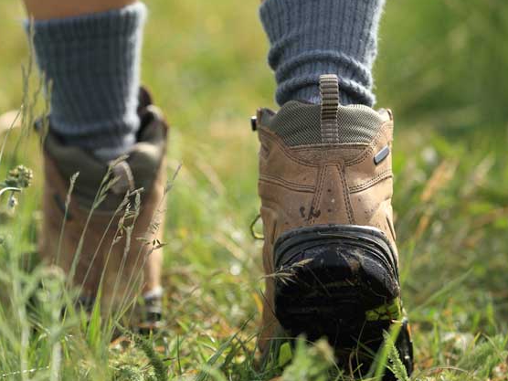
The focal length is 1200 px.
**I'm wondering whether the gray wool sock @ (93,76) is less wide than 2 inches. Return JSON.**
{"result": false}

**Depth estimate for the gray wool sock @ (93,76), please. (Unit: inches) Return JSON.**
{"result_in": 38.6}

